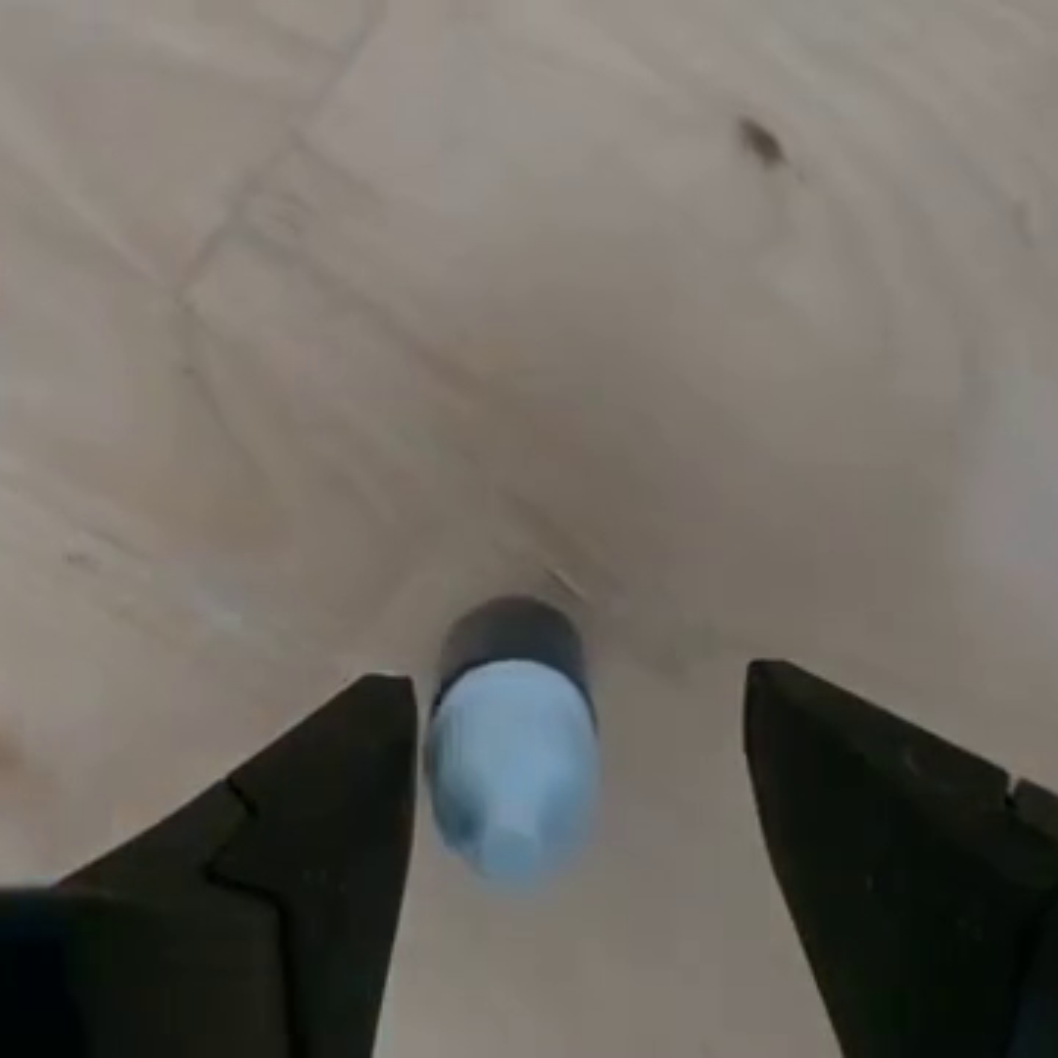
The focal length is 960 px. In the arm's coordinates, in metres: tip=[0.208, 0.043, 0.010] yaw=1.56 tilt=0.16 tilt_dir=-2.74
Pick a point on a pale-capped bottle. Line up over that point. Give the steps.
Pale-capped bottle: at (509, 750)
Spot straight below the gripper: (582, 696)
Error right in the picture ≈ -0.007 m
Error up in the picture ≈ 0.002 m
Picture right, in the arm's axes = (cos(yaw), sin(yaw)) = (cos(1.56), sin(1.56)) = (0.011, 1.000)
Picture up, in the arm's axes = (-sin(yaw), cos(yaw)) = (-1.000, 0.011)
Move = error right * picture right + error up * picture up = -0.007 * (0.011, 1.000) + 0.002 * (-1.000, 0.011) = (-0.002, -0.007) m
New position = tip + move = (0.208, 0.043) + (-0.002, -0.007) = (0.206, 0.036) m
Length of the move = sqrt((-0.002)^2 + (-0.007)^2) = 0.007 m
Already lined up (within 0.02 m)? 0.007 < 0.02, so yes
